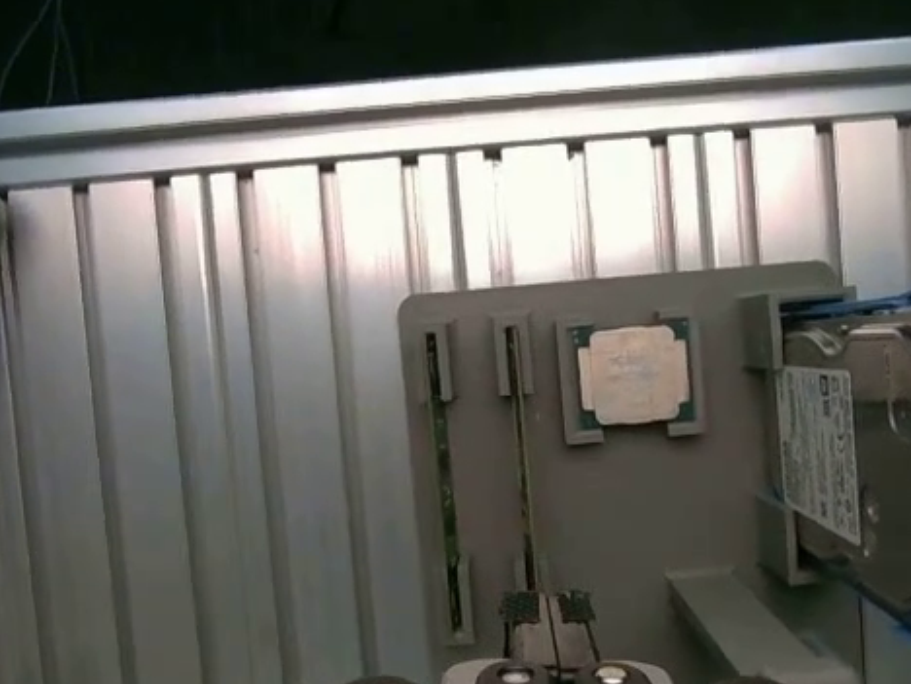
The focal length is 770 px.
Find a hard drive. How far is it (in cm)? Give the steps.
Location: (898, 490)
Endpoints: (889, 311), (908, 627)
Size in pixels = √((908 − 889)² + (627 − 311)²) = 317 px
Real size ≈ 10.1 cm
Distance from the camera = focal length × real size ÷ size in pixels = 770 × 10.1 ÷ 317 = 24.5 cm
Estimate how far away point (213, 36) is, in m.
1.154
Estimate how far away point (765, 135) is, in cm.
36.6
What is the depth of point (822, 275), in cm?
36.0
